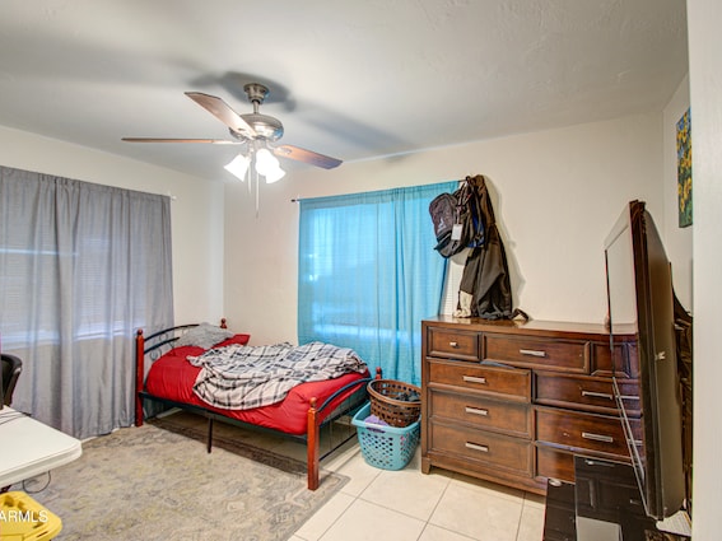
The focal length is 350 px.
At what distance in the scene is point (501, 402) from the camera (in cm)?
219

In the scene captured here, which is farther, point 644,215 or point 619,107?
point 619,107

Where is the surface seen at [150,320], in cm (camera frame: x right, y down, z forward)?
(-210, 50, 351)

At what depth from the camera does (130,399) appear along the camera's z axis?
329 centimetres

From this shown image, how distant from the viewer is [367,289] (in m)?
3.27

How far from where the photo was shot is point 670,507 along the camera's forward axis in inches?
31.1

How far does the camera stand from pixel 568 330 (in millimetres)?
2073

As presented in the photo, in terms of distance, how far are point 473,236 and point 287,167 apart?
203 centimetres

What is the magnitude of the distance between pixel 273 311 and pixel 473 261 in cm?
226

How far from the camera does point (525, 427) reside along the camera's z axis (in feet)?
6.96

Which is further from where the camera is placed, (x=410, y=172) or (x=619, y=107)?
(x=410, y=172)

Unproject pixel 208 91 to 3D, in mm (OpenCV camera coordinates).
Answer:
(-901, -1059, 2065)

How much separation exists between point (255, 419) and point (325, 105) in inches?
88.1

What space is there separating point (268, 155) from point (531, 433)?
2.29m

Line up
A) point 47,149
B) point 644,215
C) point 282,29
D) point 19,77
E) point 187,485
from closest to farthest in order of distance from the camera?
point 644,215
point 282,29
point 19,77
point 187,485
point 47,149

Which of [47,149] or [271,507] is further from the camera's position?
[47,149]

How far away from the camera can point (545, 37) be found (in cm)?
158

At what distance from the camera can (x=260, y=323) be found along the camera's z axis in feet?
13.1

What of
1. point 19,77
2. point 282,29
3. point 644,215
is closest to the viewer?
point 644,215

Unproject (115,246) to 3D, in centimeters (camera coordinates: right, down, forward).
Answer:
(-226, -22, 323)

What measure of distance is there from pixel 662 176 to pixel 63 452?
3.51 m

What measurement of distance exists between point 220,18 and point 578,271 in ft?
8.61

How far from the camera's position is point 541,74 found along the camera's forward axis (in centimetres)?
187
